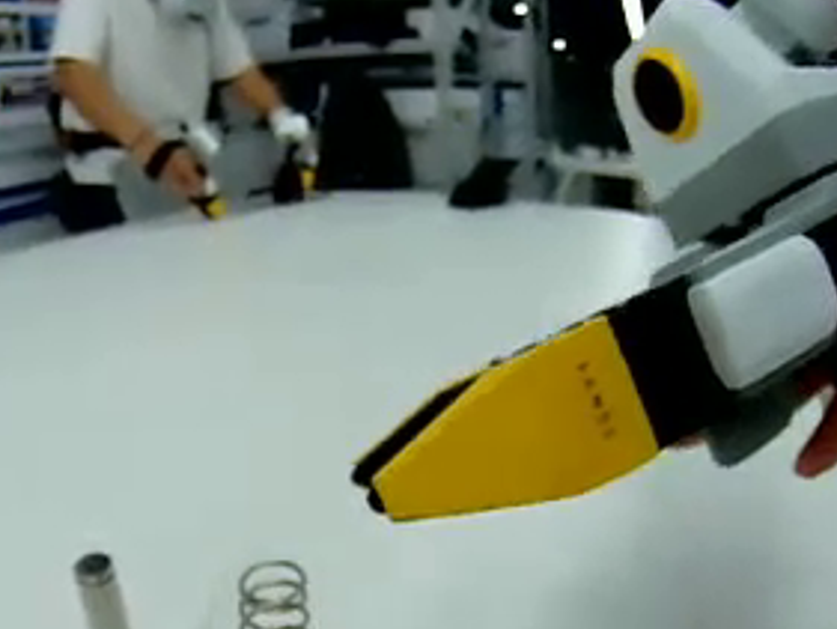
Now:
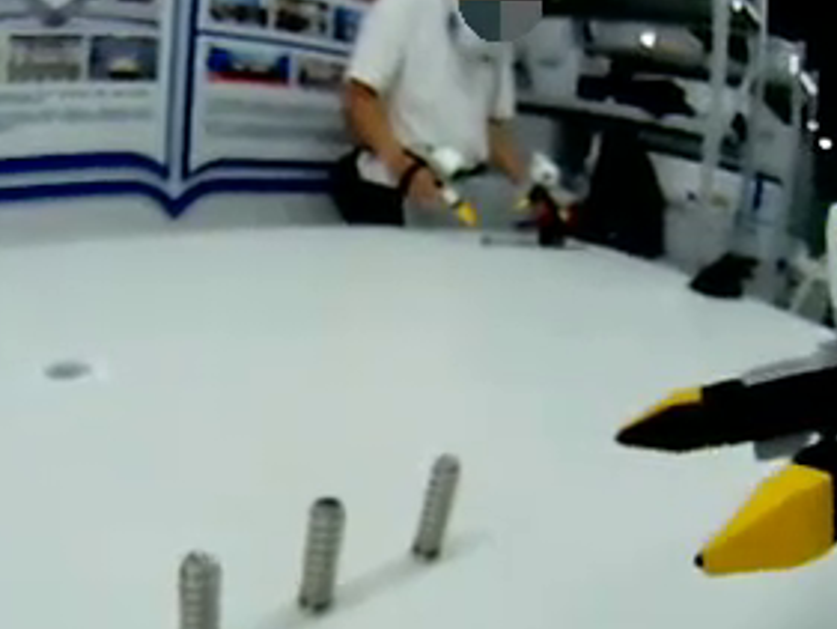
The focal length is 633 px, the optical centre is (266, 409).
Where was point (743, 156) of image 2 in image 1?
[478, 68]
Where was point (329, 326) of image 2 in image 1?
[18, 364]
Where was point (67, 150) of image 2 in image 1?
out of view
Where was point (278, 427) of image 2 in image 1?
out of view
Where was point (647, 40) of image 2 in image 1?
out of view
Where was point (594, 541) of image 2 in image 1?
[410, 591]
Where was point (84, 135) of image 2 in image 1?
out of view
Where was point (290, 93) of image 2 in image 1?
out of view
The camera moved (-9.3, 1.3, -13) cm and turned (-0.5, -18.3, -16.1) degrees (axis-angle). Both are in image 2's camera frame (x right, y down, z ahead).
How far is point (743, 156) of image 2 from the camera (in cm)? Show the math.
Same point in image 1: (478, 68)
Lens distortion: too large to triangulate
Depth ≈ 198.4 cm
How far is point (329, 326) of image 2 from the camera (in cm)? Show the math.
Same point in image 1: (18, 364)
Lens distortion: too large to triangulate
Depth ≈ 68.8 cm
